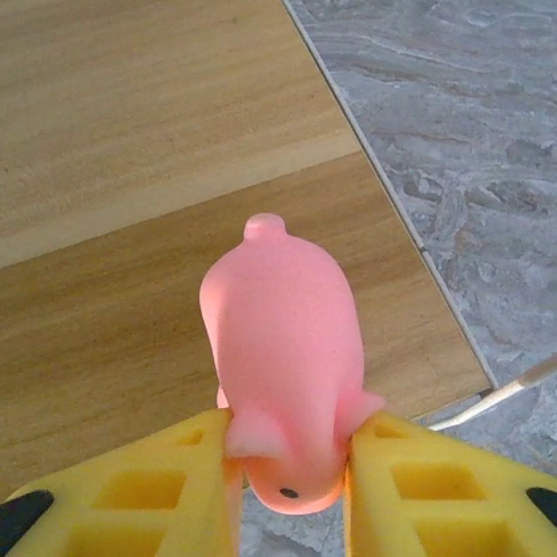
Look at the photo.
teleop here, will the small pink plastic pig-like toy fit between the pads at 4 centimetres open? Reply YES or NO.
YES
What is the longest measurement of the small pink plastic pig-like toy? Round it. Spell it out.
Five centimetres
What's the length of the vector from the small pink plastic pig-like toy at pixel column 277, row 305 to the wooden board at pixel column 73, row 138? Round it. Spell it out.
Eleven centimetres
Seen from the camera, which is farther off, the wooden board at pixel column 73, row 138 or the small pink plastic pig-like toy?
The wooden board
